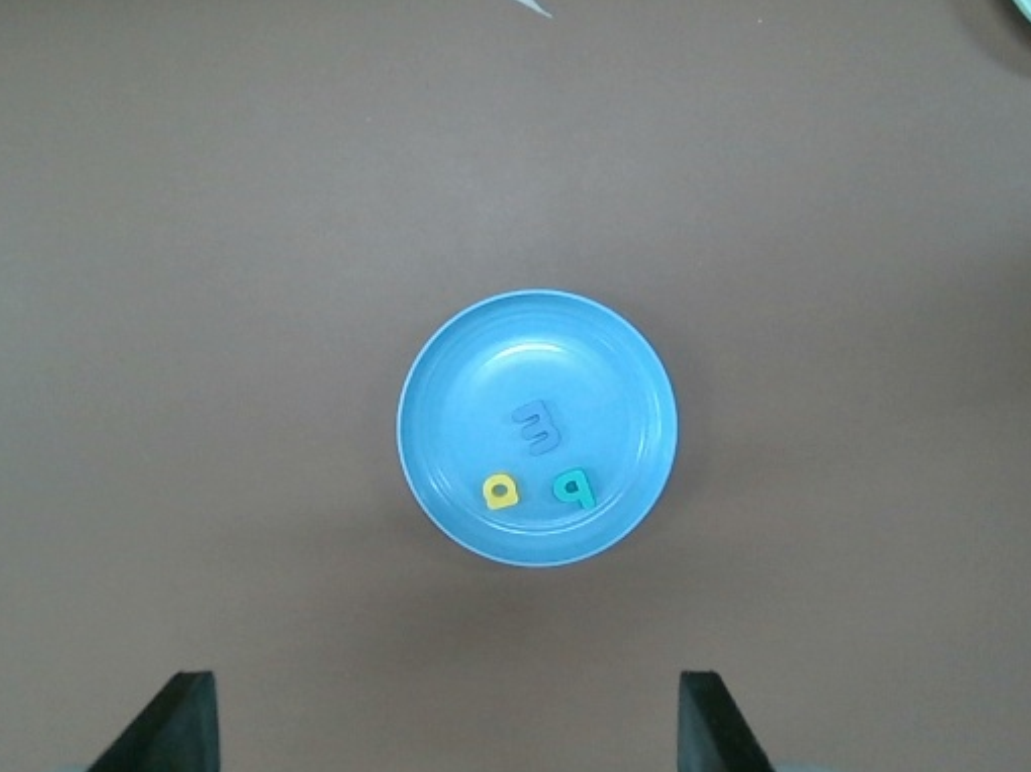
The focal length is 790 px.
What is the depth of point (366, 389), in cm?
57.6
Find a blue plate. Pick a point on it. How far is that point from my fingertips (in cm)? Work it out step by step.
Where the fingertips would meet: pixel (450, 688), depth ≈ 16.4 cm
Blue plate: pixel (536, 405), depth ≈ 57.0 cm
Ahead = object depth − fingertip depth = 57.0 − 16.4 = 40.6 cm
Right of the fingertips ≈ 3.7 cm
Down from the fingertips ≈ -5.3 cm
Total distance = √(ahead² + right² + down²) = √(40.6² + 3.7² + (-5.3)²) = 41.1 cm
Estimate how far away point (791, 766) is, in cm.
59.8
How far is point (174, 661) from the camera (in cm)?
59.5
